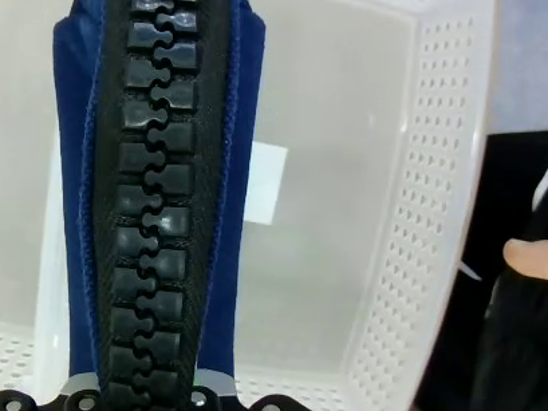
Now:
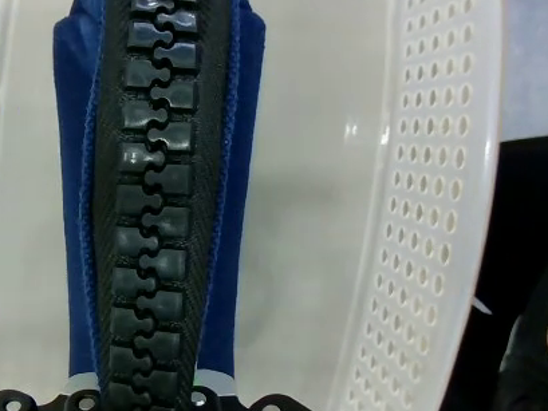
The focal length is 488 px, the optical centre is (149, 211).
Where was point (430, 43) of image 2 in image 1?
[440, 63]
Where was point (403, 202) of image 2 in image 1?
[415, 172]
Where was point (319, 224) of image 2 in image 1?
[355, 185]
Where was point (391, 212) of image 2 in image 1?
[406, 179]
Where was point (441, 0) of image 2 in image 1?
[450, 34]
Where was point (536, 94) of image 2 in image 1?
[532, 92]
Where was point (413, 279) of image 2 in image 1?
[421, 224]
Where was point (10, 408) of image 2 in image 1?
on the gripper
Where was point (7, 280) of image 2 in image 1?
hidden
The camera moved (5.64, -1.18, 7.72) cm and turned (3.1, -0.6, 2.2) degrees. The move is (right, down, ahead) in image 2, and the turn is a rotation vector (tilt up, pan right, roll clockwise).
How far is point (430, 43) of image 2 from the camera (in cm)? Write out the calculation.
Match in image 1: (440, 63)
Lens distortion: too large to triangulate
Estimated depth ≈ 17.0 cm
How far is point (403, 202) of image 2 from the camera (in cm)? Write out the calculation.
Match in image 1: (415, 172)
Lens distortion: too large to triangulate
Estimated depth ≈ 18.6 cm
